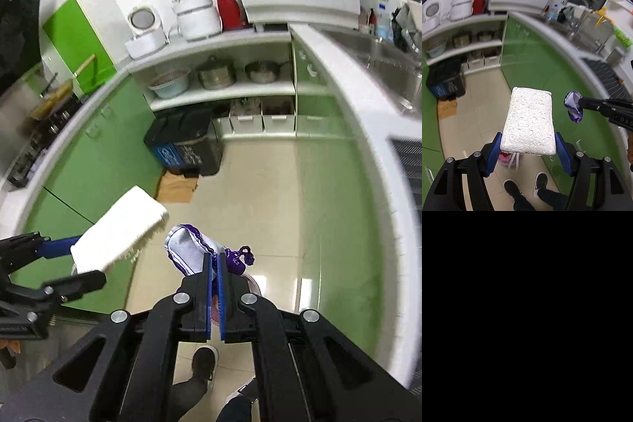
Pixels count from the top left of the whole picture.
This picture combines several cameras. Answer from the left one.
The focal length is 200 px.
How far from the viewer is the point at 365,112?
7.48 inches

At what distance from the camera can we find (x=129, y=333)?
6.0cm

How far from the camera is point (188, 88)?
1.170 m

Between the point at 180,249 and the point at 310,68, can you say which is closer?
the point at 180,249

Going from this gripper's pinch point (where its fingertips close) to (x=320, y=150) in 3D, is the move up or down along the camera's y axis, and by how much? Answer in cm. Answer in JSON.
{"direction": "up", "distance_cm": 21.0}

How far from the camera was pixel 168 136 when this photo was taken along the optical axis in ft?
3.487

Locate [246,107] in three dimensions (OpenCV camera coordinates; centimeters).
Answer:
(24.0, -69.8, 121.1)

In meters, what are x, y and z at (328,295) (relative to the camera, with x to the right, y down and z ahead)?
(0.262, 0.191, 0.363)

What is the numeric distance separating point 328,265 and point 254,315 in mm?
422

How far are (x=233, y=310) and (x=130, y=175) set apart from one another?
1123mm

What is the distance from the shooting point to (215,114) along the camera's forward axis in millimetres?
1250

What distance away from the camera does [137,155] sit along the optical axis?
110.6 centimetres

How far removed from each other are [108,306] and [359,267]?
1.119 meters

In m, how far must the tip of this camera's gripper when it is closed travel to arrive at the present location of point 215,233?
0.973

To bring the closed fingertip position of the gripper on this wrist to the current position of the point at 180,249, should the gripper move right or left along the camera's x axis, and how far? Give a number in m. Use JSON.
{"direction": "left", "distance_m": 0.022}

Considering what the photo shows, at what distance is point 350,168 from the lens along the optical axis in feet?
0.856

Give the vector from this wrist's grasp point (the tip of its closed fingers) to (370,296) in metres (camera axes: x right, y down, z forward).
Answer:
(0.184, 0.063, 0.031)

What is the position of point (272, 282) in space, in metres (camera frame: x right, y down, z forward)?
(0.295, 0.347, 0.885)

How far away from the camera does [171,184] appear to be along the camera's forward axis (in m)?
1.353

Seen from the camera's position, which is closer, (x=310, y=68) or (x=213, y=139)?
(x=310, y=68)

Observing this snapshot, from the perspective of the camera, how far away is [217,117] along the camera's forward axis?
48.50 inches

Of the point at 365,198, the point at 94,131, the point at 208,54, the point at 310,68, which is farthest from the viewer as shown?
the point at 208,54

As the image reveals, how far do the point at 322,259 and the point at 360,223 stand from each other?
0.285m

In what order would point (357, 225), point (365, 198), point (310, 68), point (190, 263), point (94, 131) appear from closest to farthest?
point (190, 263) < point (365, 198) < point (357, 225) < point (310, 68) < point (94, 131)

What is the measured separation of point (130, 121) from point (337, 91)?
106.1cm

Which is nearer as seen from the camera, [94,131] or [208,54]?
[94,131]

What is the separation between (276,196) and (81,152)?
102.9 cm
